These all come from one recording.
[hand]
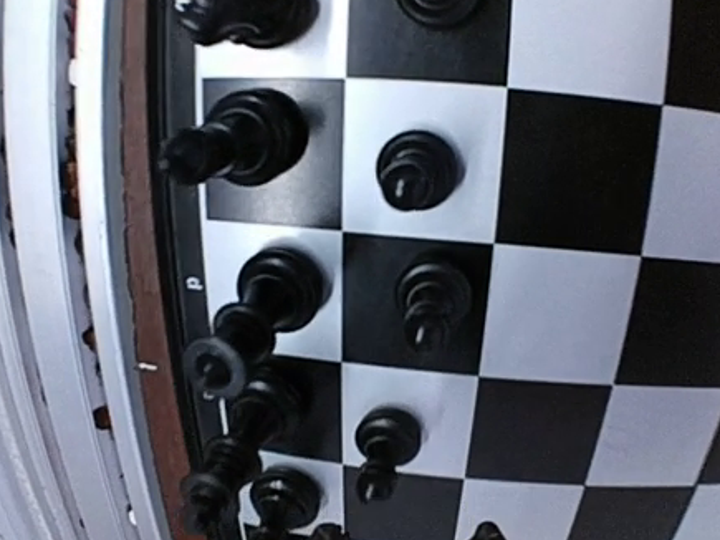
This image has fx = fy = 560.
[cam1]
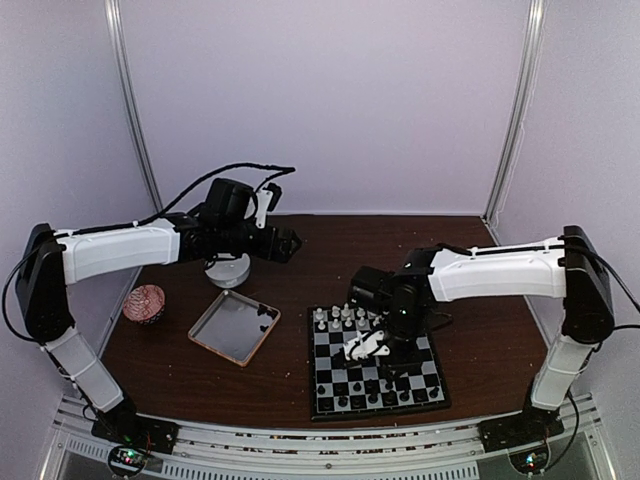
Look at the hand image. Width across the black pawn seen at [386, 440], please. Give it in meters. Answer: 0.014 m
